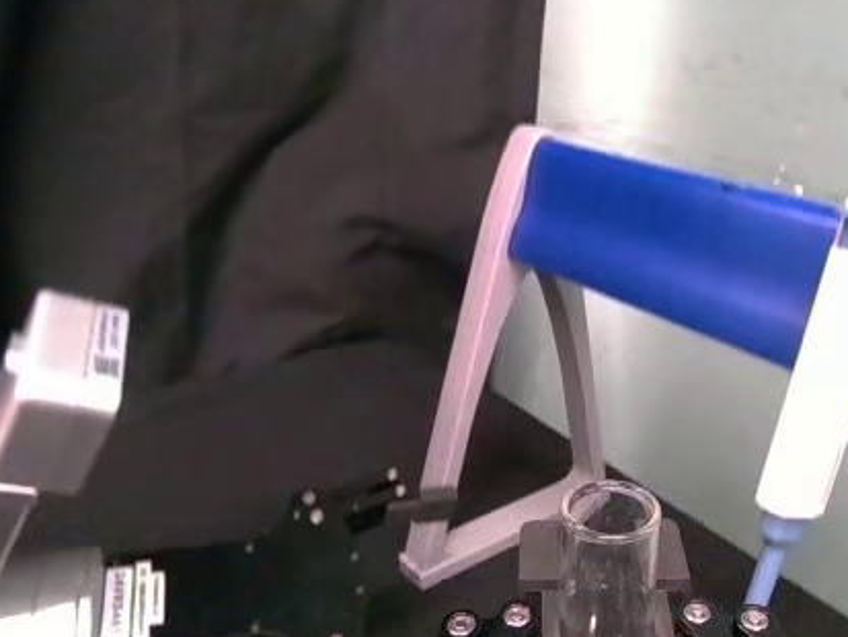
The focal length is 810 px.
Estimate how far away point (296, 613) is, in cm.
32.1
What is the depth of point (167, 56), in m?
0.644
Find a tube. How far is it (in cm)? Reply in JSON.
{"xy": [610, 518], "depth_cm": 14.6}
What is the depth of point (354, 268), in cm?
81.1
